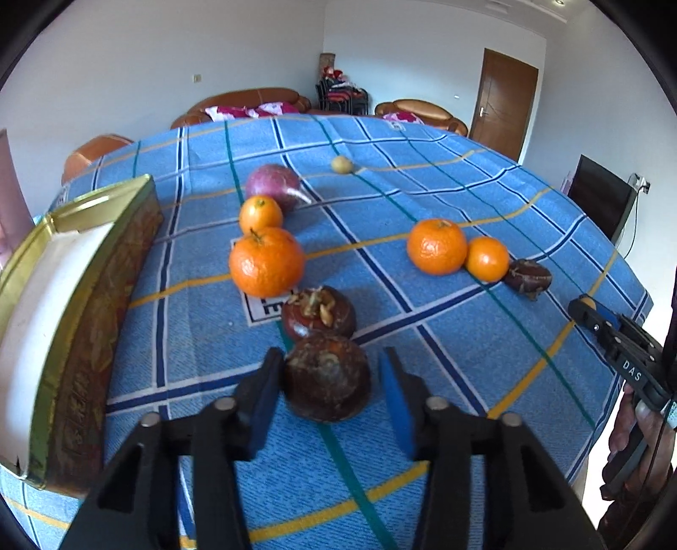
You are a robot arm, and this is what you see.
The distance from the camera to the spot at pixel (391, 430) is 4.3 inches.
Along the optical axis, the spot at pixel (423, 255) is offset behind the spot at pixel (530, 388) by 2.2 inches.
The camera is separated from the spot at pixel (323, 434) by 4.2 inches.
The photo places the spot at pixel (340, 86) at a depth of 117.2 inches.
The 3D distance between the spot at pixel (391, 430) and the spot at pixel (505, 134) comes to 179.1 inches.
Seen from the camera, the spot at pixel (370, 296) lies at a depth of 6.7 inches.
Judging by eye, the spot at pixel (505, 134) is 110.3 inches from the camera.
